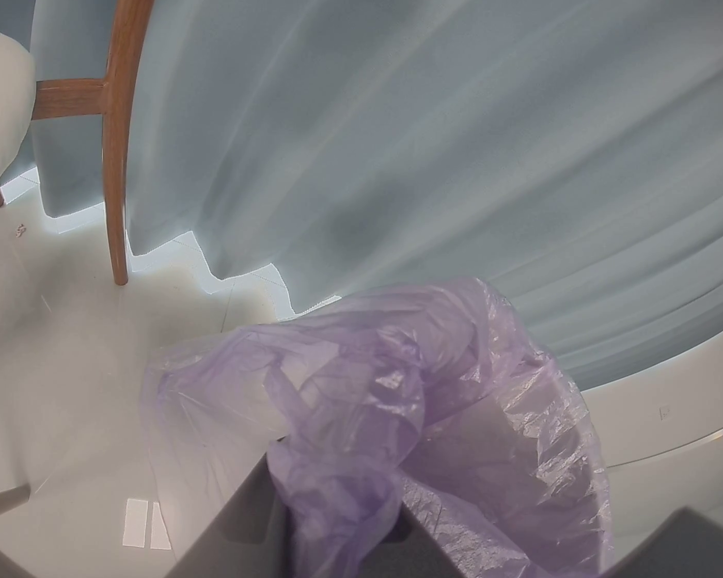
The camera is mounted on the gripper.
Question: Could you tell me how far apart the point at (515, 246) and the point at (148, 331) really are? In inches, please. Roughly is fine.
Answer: Roughly 27 inches.

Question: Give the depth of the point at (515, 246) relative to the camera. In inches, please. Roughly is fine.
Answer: Roughly 19 inches.

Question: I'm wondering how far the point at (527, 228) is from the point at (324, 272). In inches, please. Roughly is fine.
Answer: Roughly 15 inches.

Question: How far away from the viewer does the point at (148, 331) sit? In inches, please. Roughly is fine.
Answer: Roughly 15 inches.

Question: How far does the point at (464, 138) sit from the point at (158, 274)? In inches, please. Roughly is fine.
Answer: Roughly 23 inches.

